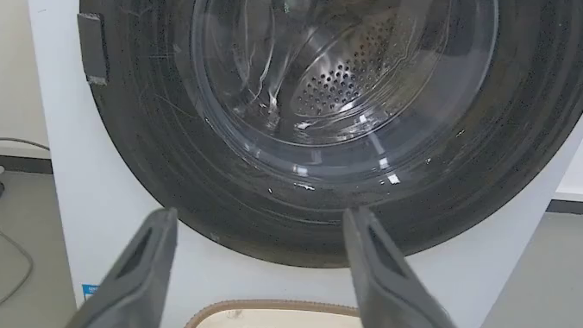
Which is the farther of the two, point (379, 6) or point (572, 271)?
point (572, 271)

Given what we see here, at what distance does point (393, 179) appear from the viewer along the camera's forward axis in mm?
506

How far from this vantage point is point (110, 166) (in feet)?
1.54

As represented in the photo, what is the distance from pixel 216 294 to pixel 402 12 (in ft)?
1.38

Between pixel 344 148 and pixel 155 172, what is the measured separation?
23.0cm

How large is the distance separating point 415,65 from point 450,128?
0.271 feet

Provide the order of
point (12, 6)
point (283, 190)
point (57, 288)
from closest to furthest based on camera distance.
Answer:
point (283, 190)
point (57, 288)
point (12, 6)

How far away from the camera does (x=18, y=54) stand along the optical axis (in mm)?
913

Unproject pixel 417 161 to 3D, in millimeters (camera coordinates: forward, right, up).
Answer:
(505, 148, 1)

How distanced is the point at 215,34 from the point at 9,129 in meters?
0.81

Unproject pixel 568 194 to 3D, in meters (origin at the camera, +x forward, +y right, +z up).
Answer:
(1.175, 0.762, -0.086)

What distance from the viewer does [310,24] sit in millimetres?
468

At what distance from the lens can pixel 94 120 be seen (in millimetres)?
442

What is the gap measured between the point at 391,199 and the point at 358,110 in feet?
0.38

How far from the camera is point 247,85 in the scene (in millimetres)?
484

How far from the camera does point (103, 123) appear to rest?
0.45 metres

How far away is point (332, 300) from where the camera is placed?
59.1 cm

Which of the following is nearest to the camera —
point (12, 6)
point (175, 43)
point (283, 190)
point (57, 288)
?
point (175, 43)

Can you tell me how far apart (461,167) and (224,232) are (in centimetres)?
27.9

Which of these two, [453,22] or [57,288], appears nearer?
[453,22]

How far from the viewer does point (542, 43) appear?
41.7 cm

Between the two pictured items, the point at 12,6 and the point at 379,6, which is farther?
the point at 12,6

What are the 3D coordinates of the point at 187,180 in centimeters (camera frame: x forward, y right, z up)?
(45.3, -11.2, -1.9)
